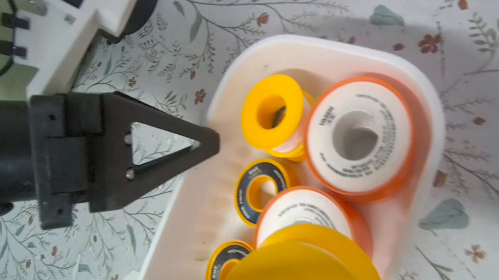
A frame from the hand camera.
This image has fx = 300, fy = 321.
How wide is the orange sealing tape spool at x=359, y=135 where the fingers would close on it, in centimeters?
About 6.9 cm across.
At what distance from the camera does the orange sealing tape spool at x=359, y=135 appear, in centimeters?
It's about 20.2 cm away.
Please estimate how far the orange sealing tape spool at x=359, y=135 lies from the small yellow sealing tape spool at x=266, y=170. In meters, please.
Around 0.080 m, point to point.
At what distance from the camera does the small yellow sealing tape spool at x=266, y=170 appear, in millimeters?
Somewhere near 238 mm.
